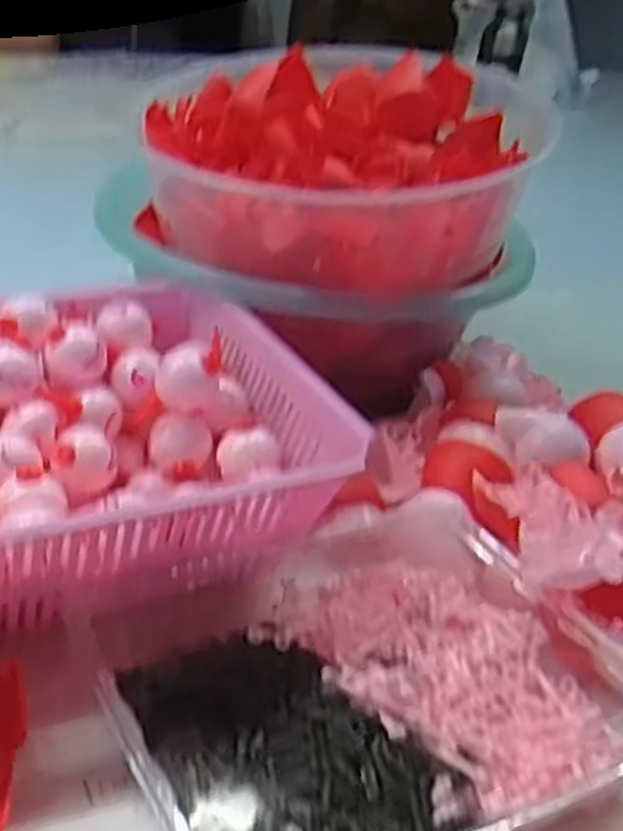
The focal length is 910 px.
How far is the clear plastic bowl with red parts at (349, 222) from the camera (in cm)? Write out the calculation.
Edges: (139, 134), (523, 193)
Real span ≈ 26.9 cm
Span in pixels = √((523 − 139)² + (193 − 134)²) = 389 px
Depth = focal length × real span ÷ span in pixels = 910 × 26.9 ÷ 389 = 62.9 cm
